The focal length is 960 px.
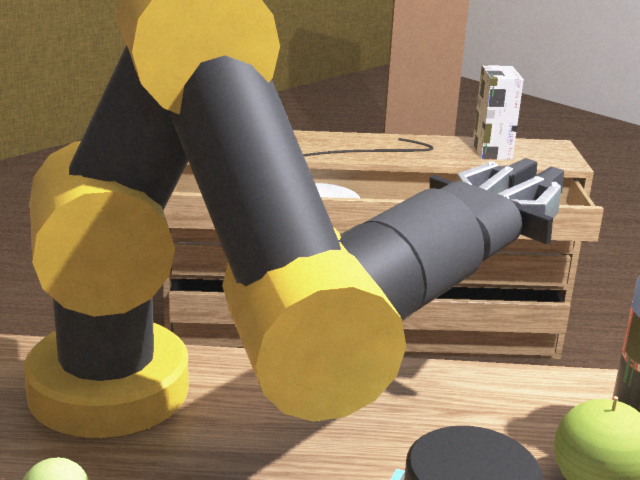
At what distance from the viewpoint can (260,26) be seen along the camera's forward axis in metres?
0.596

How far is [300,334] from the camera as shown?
549 millimetres

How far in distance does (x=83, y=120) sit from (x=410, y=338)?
1.601 metres

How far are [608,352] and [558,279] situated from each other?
25.3 cm

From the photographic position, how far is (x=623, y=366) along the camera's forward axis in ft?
2.254

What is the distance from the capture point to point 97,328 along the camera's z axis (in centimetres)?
67.0

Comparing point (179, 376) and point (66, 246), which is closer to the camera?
point (66, 246)

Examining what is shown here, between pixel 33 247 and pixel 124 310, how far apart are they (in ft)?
0.243

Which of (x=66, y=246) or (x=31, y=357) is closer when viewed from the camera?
(x=66, y=246)

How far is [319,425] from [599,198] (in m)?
2.378

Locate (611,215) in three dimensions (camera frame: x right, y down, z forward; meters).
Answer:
(0.847, -0.071, 2.803)

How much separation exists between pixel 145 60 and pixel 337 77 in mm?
3459

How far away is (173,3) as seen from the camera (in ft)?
1.887

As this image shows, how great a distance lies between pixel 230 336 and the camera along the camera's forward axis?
2.028m

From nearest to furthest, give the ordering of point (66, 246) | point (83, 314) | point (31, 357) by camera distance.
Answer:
point (66, 246)
point (83, 314)
point (31, 357)

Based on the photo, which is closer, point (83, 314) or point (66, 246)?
point (66, 246)

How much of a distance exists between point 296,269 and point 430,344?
4.964 ft

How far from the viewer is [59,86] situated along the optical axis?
3.056 metres

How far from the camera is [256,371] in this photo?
1.825ft

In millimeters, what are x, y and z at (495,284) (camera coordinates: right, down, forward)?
(361, 92, 1986)

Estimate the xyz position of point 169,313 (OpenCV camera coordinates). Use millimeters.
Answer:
(-314, 153, 2014)

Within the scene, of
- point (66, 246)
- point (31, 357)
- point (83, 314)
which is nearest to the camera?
point (66, 246)

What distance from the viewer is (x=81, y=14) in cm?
302.8
